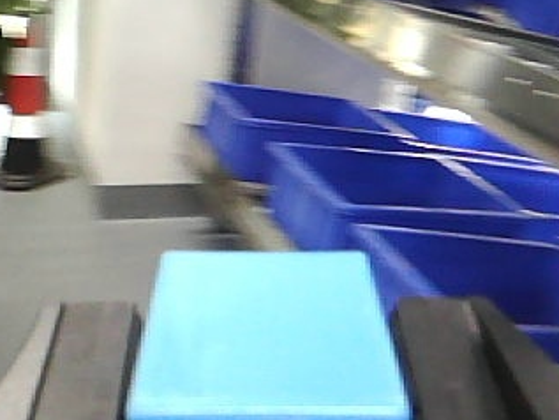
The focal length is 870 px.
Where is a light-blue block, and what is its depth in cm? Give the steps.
Position in the image: (270, 410)
Edge pixels: (127, 415), (408, 415)
Apparent size = 408 - 127 = 281 px
Real size ≈ 2.8 cm
Depth = focal length * real size / apparent size = 870 * 2.8 / 281 = 8.7 cm
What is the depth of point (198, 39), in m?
2.573
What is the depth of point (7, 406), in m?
0.087
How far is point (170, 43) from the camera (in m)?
2.543
